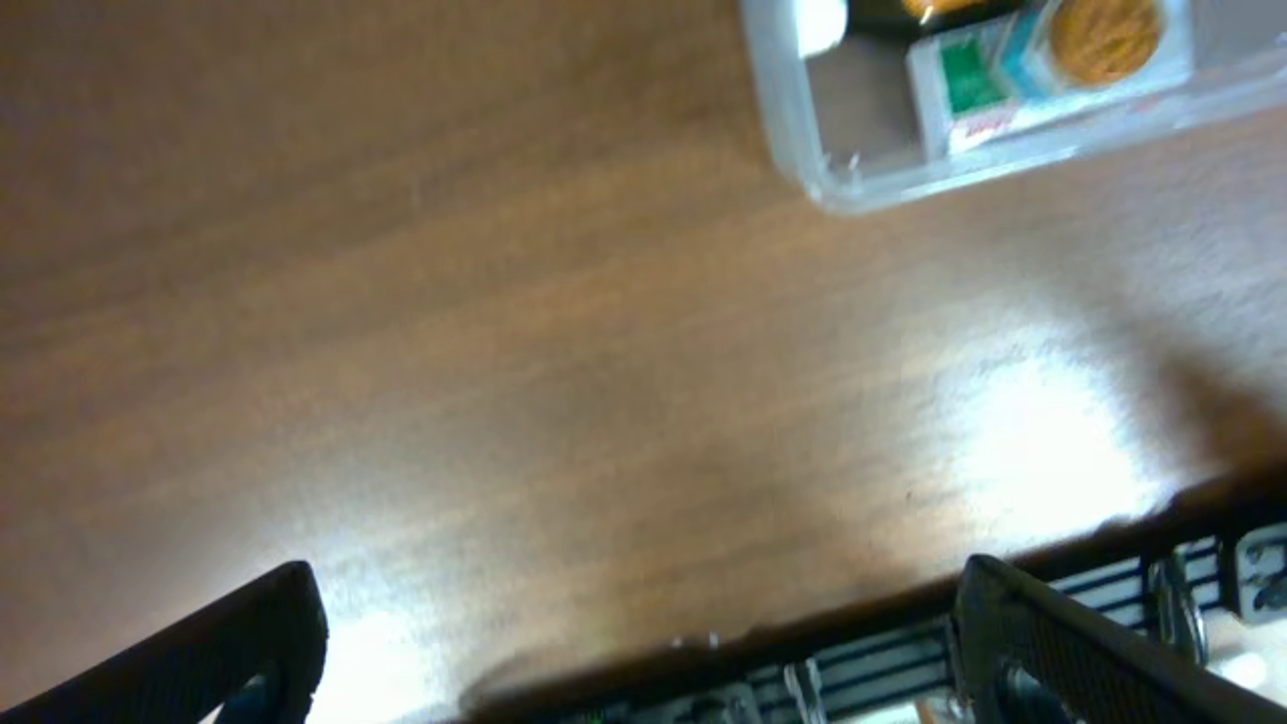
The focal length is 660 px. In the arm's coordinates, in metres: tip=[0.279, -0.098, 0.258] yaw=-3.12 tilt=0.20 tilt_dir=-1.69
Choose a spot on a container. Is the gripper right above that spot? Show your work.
Container: at (837, 109)
Where the gripper would land: (629, 299)
Offset right in the picture ≈ 0.106 m
Offset up in the picture ≈ 0.100 m
Picture right, in the arm's axes = (cos(yaw), sin(yaw)) = (cos(-3.12), sin(-3.12)) = (-1.000, -0.022)
Picture up, in the arm's axes = (-sin(yaw), cos(yaw)) = (0.022, -1.000)
Move = offset right · picture right + offset up · picture up = 0.106 · (-1.000, -0.022) + 0.100 · (0.022, -1.000) = (-0.104, -0.102) m
New position = tip + move = (0.279, -0.098) + (-0.104, -0.102) = (0.175, -0.200) m
Distance to move = √((-0.104)² + (-0.102)²) = 0.146 m
Lined up (within 0.02 m)? 0.146 ≥ 0.02, so no
